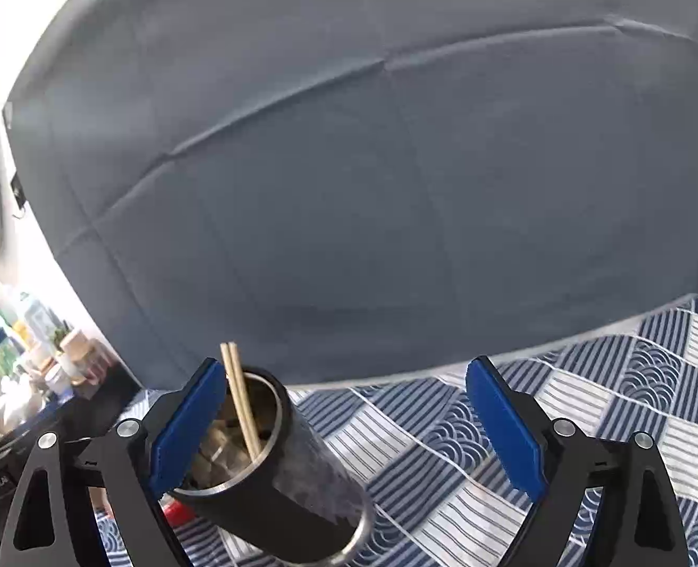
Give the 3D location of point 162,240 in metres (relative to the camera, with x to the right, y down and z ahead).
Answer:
(-0.206, -0.046, 0.315)

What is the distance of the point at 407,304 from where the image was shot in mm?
308

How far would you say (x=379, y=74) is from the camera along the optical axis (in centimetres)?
20.1

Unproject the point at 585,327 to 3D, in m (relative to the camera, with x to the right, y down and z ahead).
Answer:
(0.265, 0.052, 0.290)

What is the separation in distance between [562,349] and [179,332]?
0.479m

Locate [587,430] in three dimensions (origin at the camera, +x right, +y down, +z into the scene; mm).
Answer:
(221, 138, 215)

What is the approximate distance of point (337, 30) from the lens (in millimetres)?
186

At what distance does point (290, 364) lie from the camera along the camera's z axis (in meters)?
0.387

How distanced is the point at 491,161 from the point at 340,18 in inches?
6.31

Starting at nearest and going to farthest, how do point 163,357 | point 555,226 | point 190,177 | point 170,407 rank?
point 170,407 → point 555,226 → point 190,177 → point 163,357

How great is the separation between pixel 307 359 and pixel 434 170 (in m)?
0.255

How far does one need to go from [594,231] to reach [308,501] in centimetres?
31.4

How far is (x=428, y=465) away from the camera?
0.262 m

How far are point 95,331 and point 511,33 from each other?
726 mm

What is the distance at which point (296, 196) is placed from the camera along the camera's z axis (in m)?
0.265

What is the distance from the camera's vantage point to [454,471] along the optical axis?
0.245 meters

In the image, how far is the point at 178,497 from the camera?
5.22 inches

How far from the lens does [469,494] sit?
0.726ft

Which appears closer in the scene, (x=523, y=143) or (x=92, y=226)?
(x=523, y=143)

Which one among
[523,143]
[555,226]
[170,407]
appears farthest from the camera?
[555,226]

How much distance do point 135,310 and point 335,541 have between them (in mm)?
400

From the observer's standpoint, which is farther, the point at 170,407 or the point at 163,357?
the point at 163,357

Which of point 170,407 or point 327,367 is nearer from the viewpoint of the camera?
point 170,407
